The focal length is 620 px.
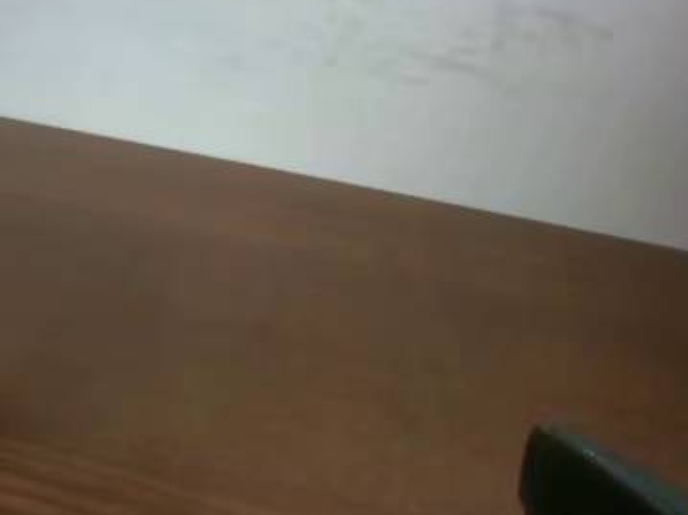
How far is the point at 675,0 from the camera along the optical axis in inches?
21.94

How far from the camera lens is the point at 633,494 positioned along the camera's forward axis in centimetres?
7.9

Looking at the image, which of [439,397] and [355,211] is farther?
[355,211]

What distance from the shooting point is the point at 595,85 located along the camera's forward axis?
593 millimetres

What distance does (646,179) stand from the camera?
64.1 cm

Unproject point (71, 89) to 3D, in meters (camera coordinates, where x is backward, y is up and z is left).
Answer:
(-0.579, 0.169, 0.271)

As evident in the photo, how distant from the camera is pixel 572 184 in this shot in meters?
0.643

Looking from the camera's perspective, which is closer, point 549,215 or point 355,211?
point 355,211

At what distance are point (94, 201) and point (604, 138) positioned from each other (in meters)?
0.467

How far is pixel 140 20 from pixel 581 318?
45.5 cm

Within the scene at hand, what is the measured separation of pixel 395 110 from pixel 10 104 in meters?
0.389

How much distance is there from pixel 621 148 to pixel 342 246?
29.5cm

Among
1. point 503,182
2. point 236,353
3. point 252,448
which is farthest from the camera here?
point 503,182

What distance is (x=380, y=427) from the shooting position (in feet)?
1.158

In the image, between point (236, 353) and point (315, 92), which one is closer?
point (236, 353)

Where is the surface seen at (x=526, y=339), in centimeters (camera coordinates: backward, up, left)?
(-46.5, -5.7, -12.4)

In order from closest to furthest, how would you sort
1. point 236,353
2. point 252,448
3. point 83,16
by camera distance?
point 252,448, point 236,353, point 83,16

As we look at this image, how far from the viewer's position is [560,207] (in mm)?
656

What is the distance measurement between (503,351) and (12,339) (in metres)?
0.315

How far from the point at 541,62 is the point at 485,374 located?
1.014 ft

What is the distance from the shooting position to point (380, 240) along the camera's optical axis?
544mm

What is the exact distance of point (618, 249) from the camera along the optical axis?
643 mm

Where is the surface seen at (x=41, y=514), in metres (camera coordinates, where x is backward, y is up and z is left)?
(-0.255, -0.111, 0.130)
